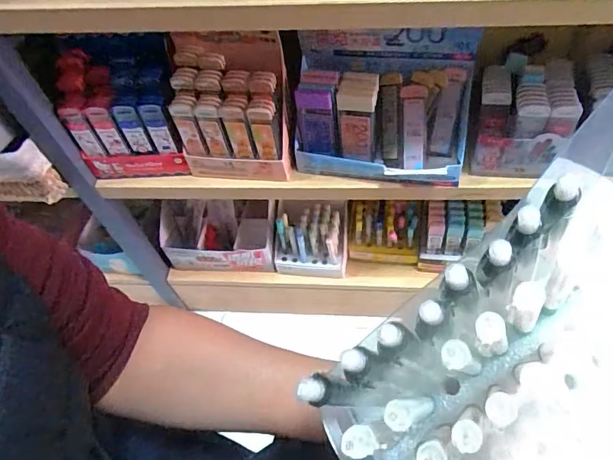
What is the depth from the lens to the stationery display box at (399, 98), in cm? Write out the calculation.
Opposite edges: (294, 103), (470, 103)
Actual size across the line of sight ≈ 22.0 cm
Size in the image = 470 - 294 = 176 px
Focal length ≈ 460 px
Distance from the camera = focal length · actual size / size in the image = 460 · 22.0 / 176 = 57.5 cm
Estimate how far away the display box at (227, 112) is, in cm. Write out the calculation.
Opposite edges: (230, 32), (230, 178)
Actual size across the line of sight ≈ 18.8 cm
Size in the image = 178 - 32 = 146 px
Distance from the camera = focal length · actual size / size in the image = 460 · 18.8 / 146 = 59.2 cm
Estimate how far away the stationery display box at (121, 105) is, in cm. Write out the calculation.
Opposite edges: (121, 34), (121, 178)
Actual size across the line of sight ≈ 18.8 cm
Size in the image = 178 - 34 = 144 px
Distance from the camera = focal length · actual size / size in the image = 460 · 18.8 / 144 = 60.1 cm
